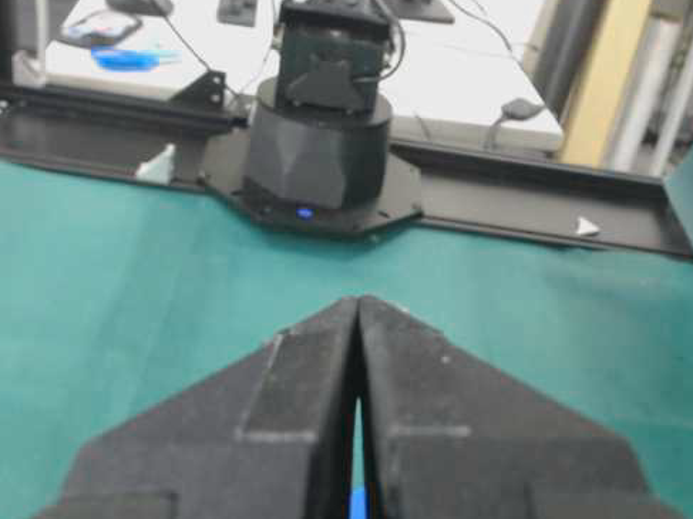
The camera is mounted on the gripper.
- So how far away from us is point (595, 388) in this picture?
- Depth: 65 cm.
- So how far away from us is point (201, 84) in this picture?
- Depth: 95 cm.
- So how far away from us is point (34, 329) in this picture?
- Depth: 60 cm.
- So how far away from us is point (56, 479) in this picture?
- Depth: 49 cm.
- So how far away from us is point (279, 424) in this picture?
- Depth: 10 cm.
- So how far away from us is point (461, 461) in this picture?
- Depth: 9 cm.
